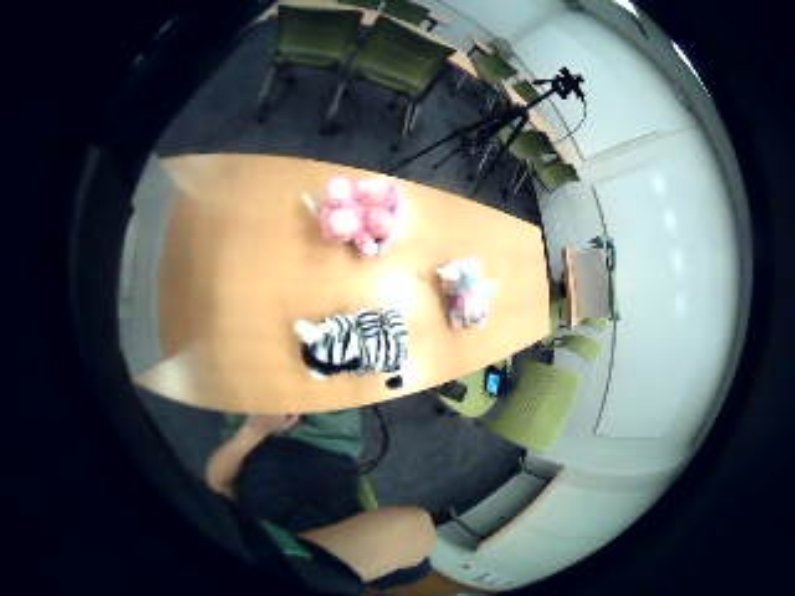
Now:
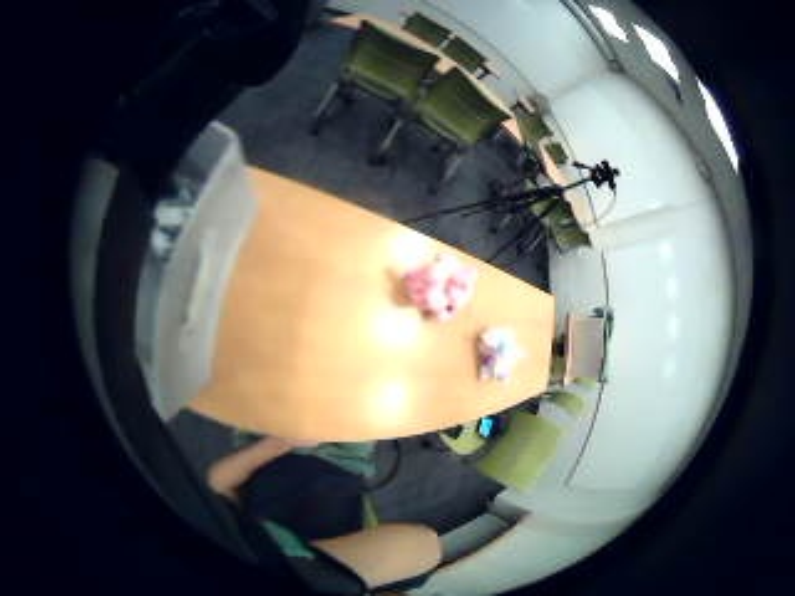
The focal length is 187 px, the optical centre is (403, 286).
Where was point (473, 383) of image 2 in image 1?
[444, 332]
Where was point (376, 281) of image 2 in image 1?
[285, 221]
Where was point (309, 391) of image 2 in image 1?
[234, 356]
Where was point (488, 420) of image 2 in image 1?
[494, 376]
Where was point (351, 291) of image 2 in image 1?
[259, 238]
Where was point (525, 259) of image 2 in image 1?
[512, 203]
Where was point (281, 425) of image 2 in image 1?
[220, 399]
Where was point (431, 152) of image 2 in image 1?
[387, 111]
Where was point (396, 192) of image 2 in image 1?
[353, 155]
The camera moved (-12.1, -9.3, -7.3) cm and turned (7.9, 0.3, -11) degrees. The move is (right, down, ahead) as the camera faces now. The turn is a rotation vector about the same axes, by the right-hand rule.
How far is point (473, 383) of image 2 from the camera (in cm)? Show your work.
In image 1: (444, 332)
Lens distortion: too large to triangulate
Depth ≈ 45.8 cm
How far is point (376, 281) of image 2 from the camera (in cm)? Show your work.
In image 1: (285, 221)
Lens distortion: too large to triangulate
Depth ≈ 35.2 cm
